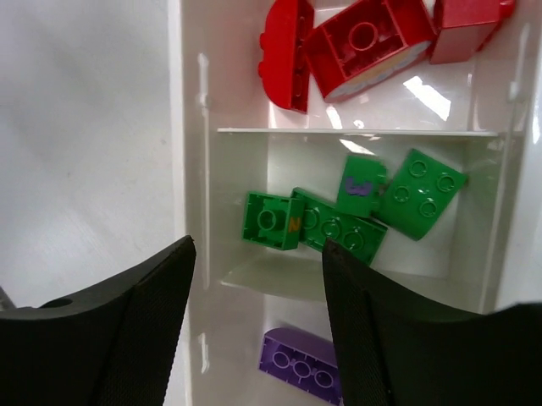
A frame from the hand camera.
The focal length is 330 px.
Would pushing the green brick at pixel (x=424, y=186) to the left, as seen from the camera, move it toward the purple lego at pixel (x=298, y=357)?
yes
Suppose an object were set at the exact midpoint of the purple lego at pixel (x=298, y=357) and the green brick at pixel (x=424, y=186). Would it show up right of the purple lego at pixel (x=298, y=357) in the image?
yes
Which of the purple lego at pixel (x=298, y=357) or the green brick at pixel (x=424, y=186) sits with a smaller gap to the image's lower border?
the purple lego
